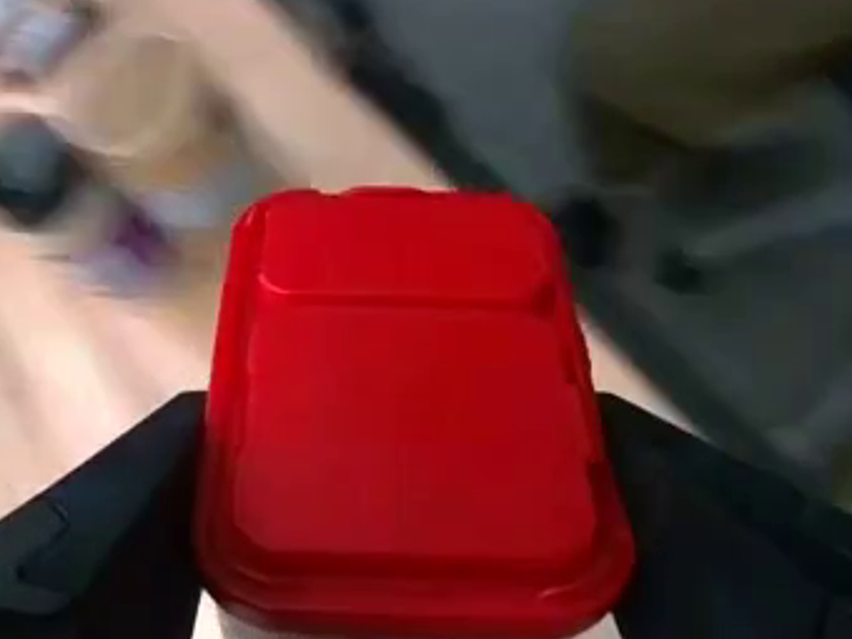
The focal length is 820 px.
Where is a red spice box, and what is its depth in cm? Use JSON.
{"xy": [414, 535], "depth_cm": 7.9}
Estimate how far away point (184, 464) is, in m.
0.086
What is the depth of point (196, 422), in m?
0.095
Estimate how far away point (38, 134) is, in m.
0.324
